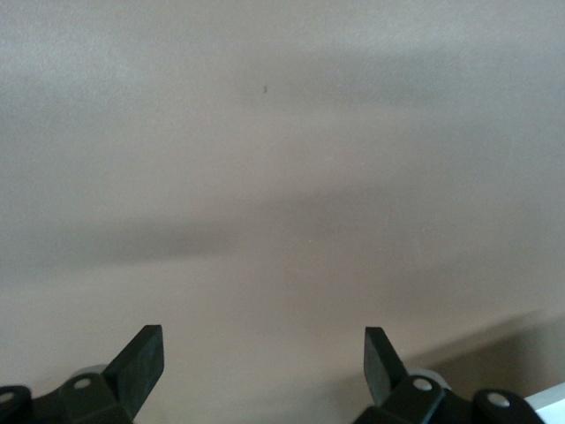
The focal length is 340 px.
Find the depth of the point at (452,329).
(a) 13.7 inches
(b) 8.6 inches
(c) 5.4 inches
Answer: a
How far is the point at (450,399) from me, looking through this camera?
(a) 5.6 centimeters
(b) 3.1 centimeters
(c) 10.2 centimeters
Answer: c
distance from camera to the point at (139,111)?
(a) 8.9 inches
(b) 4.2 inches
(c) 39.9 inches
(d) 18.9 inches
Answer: a
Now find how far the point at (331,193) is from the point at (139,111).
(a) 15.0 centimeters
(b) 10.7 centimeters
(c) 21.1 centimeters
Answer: a
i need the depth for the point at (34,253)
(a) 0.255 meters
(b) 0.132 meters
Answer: a
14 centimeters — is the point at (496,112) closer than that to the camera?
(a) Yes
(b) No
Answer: b
